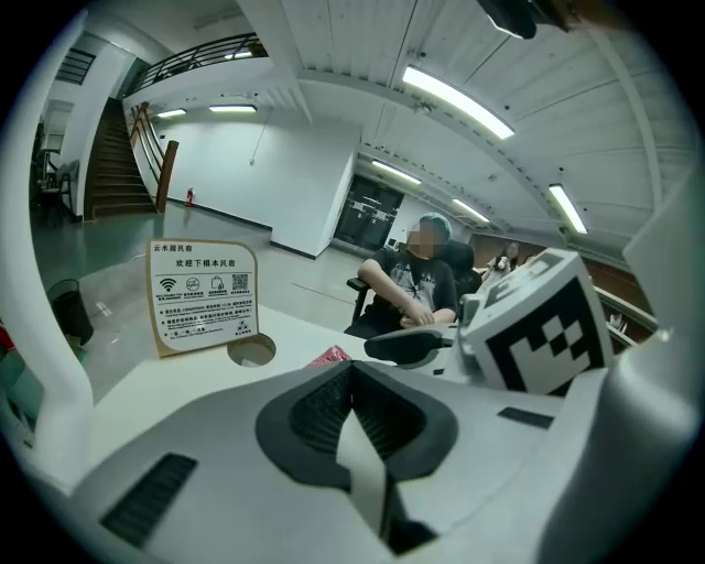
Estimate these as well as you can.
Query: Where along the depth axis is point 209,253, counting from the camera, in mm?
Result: Somewhere near 144 mm.
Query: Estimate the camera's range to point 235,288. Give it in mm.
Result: It's about 171 mm away.
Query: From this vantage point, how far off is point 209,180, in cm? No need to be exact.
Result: Looks like 274 cm.
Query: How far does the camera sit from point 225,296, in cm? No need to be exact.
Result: The depth is 16 cm.
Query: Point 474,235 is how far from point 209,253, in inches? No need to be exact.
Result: Straight line: 258 in.
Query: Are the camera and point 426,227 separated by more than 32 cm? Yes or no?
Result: Yes.
